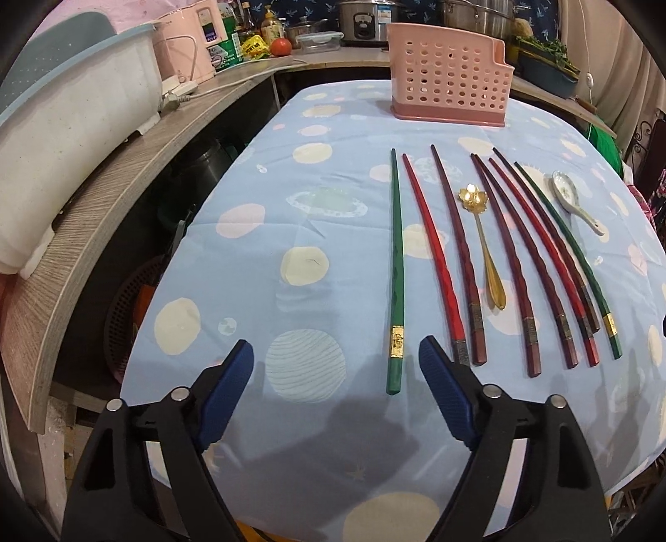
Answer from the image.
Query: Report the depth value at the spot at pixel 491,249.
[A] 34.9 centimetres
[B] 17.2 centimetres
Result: B
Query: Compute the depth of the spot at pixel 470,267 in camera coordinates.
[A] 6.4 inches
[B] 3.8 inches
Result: A
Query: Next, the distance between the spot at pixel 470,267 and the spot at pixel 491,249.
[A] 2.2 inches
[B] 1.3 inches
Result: B
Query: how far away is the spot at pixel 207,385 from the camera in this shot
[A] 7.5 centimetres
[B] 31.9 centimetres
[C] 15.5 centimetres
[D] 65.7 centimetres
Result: A
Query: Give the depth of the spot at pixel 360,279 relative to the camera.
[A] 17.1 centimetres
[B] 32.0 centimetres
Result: A
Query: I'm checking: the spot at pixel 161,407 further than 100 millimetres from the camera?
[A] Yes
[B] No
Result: B
